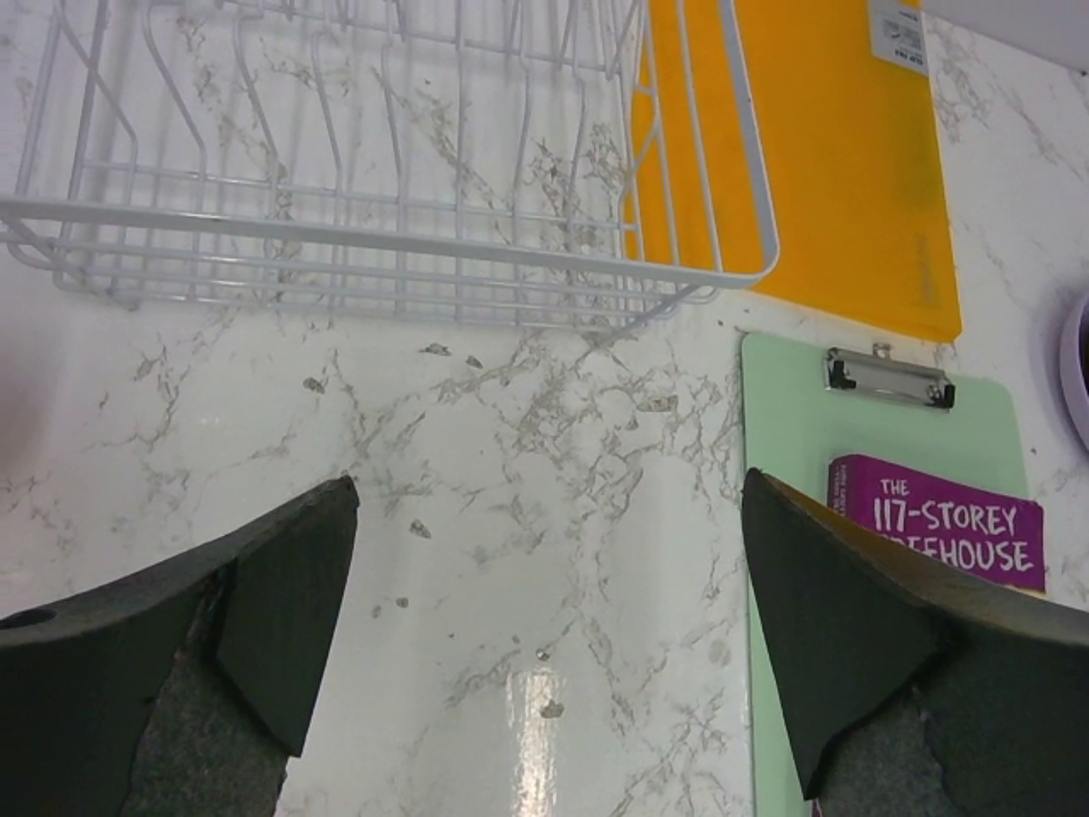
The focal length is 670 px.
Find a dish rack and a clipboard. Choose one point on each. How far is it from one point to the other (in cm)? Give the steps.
Dish rack: pixel (376, 157), depth ≈ 36.4 cm
Clipboard: pixel (819, 404), depth ≈ 40.5 cm
Offset across the image ≈ 29.2 cm
Depth offset = 40.5 − 36.4 = 4.1 cm
Total distance = √(offset across the image² + depth offset²) = √(29.2² + 4.1²) = 29.5 cm
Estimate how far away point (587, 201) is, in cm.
39.9
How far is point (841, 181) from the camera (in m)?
0.46
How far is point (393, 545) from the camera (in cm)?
30.7
